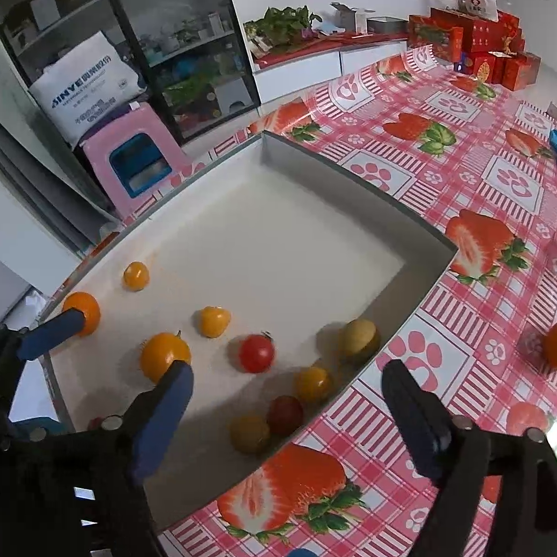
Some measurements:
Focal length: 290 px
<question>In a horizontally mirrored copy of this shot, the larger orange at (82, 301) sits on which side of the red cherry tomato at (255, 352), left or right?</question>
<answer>right</answer>
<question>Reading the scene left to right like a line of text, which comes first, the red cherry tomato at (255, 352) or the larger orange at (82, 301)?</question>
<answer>the larger orange</answer>
